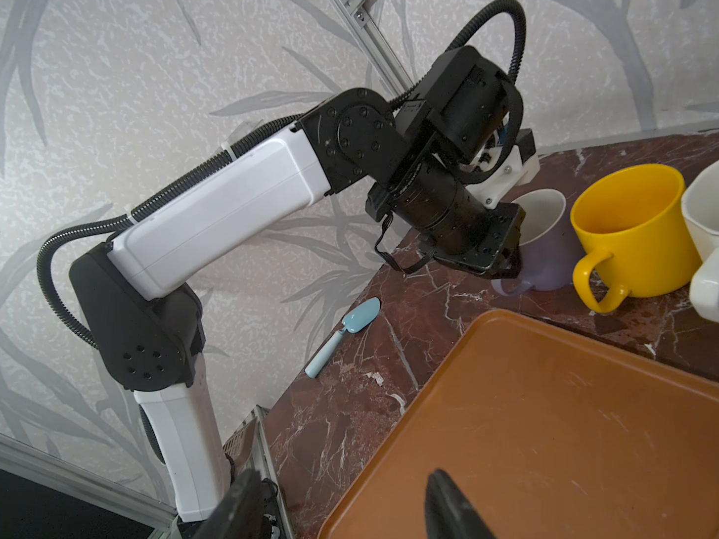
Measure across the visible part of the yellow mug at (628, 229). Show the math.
True size ≈ 11.7 cm
Edges: (616, 172), (642, 297)
Size in pixels = √((642 - 616)² + (297 - 172)²) = 128 px
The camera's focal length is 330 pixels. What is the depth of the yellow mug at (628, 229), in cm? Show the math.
Distance from the camera = focal length · true size / size in pixels = 330 · 11.7 / 128 = 30.2 cm
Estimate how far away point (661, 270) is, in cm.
30.1
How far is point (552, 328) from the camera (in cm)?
37.5
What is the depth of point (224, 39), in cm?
61.4
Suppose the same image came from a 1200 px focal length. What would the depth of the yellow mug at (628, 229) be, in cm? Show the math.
Distance from the camera = focal length · true size / size in pixels = 1200 · 11.7 / 128 = 109.7 cm
